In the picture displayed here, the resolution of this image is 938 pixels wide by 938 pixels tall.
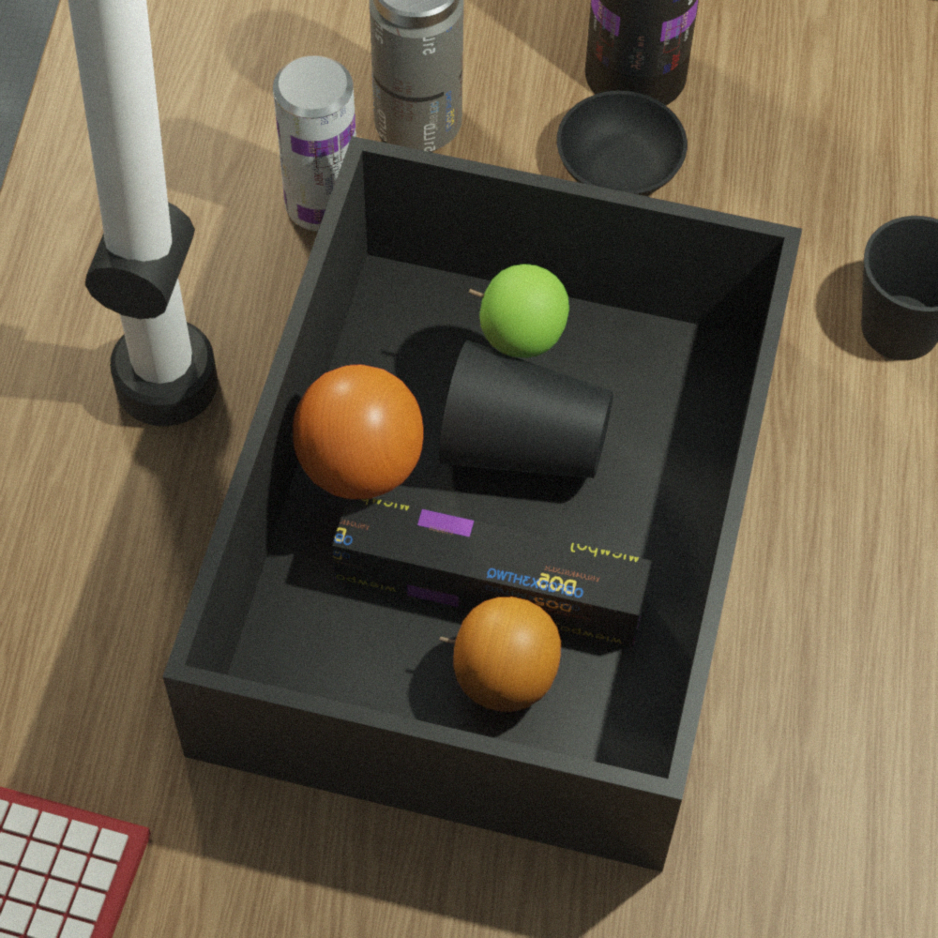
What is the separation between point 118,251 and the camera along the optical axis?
128.5cm

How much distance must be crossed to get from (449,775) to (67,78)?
64.7 cm

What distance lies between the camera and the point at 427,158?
139.7 centimetres

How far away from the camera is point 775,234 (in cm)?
137.0

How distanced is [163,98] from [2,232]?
0.527ft

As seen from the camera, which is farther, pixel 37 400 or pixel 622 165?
pixel 622 165

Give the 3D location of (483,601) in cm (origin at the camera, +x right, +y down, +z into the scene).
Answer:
(0.9, 8.4, 135.1)

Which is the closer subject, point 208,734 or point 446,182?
point 208,734

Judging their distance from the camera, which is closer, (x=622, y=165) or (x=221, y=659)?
(x=221, y=659)

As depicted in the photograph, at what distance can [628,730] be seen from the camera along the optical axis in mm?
1326

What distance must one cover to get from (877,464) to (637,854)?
32.8 cm

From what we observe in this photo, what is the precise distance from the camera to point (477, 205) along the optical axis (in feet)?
4.662

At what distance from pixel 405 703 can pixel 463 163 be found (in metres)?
0.353

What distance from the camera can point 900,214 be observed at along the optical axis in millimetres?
1528

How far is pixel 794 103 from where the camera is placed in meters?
1.577

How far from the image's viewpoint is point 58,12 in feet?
5.290

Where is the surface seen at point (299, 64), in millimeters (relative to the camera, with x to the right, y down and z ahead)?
(-112, -268, 1417)
